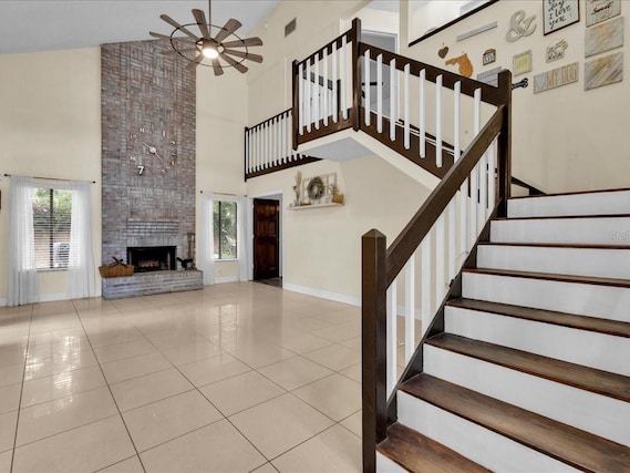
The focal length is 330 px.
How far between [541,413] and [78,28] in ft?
25.3

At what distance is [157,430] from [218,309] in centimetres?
330

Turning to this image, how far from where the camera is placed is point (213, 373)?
2.92m

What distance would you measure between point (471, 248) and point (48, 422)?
10.5ft

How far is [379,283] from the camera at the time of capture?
1.66 metres

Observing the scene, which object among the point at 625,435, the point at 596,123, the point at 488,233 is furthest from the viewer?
the point at 596,123

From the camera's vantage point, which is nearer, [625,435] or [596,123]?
[625,435]

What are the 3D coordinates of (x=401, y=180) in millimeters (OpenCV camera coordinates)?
(1288, -840, 4903)

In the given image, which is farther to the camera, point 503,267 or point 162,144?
point 162,144

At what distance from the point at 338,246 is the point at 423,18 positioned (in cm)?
382

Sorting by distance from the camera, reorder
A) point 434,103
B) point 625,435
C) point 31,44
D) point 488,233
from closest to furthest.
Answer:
point 625,435 < point 488,233 < point 434,103 < point 31,44

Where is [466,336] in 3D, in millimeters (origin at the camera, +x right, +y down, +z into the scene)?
(972, 640, 2109)

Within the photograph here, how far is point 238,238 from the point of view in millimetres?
8266

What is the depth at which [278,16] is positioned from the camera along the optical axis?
747cm

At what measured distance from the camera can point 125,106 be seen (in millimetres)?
6786

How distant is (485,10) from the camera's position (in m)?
4.05

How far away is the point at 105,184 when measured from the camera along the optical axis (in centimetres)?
653

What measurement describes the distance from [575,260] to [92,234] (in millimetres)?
7406

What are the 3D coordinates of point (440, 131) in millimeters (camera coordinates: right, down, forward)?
(1211, -1017, 3185)

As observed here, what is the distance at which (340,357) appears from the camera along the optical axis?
3.31 meters

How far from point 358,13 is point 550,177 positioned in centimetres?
442

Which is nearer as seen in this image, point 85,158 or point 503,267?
point 503,267

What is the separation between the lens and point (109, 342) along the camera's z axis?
3.75 metres
